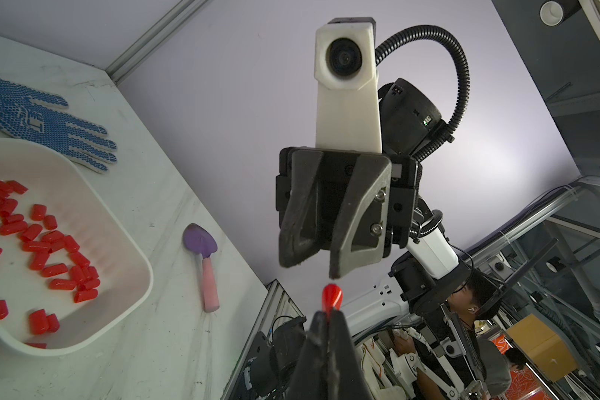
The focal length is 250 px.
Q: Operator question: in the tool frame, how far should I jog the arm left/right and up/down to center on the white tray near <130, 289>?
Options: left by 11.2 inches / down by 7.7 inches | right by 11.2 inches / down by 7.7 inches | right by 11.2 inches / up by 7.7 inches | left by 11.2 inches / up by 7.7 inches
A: left by 11.2 inches / down by 7.7 inches
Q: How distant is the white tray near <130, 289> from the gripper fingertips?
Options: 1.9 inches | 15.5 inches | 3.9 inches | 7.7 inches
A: 15.5 inches
